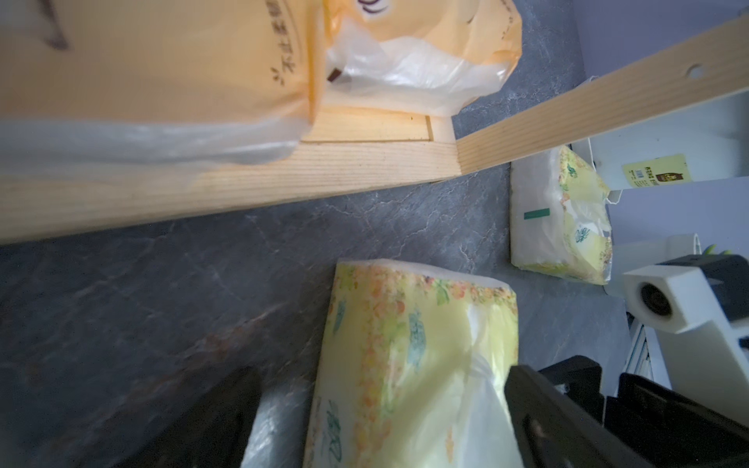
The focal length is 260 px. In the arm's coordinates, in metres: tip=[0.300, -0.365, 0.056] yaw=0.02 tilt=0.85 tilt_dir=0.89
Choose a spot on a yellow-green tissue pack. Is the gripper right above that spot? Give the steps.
Yellow-green tissue pack: at (419, 351)
Where the gripper would land: (377, 379)
Gap right in the image ≈ 0.011 m
Gap up in the image ≈ 0.010 m
Image right, in the arm's axes = (cos(yaw), sin(yaw)) = (cos(0.02), sin(0.02)) = (1.000, 0.020)
Image up, in the arm's axes = (-sin(yaw), cos(yaw)) = (-0.020, 1.000)
Move = gap right × image right + gap up × image up = 0.011 × (1.000, 0.020) + 0.010 × (-0.020, 1.000) = (0.011, 0.010) m
Goal = tip + move = (0.300, -0.365) + (0.011, 0.010) = (0.311, -0.355) m
Distance to move = √(0.011² + 0.010²) = 0.015 m
Lined up (within 0.02 m)? 0.015 < 0.02, so yes
